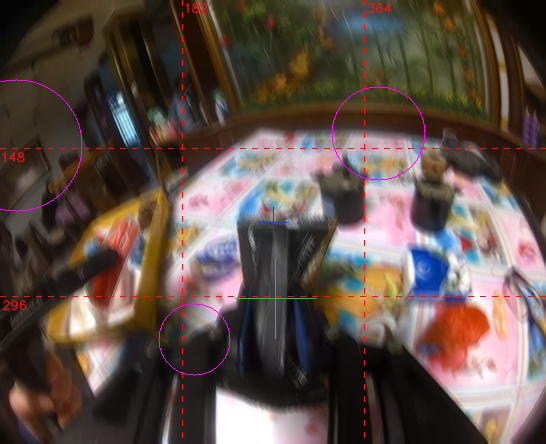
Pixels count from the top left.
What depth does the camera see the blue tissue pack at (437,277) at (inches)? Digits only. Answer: 5.7
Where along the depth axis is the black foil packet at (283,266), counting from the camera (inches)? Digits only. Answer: 4.3
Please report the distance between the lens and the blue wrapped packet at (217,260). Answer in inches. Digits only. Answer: 9.5
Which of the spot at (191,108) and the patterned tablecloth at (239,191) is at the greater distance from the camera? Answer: spot at (191,108)
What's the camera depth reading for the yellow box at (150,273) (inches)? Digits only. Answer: 9.7
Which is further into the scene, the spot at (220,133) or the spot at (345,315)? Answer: spot at (220,133)
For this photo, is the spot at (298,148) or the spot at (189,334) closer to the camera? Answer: spot at (189,334)
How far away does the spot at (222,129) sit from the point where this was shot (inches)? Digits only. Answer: 56.3
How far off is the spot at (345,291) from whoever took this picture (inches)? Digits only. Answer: 7.7
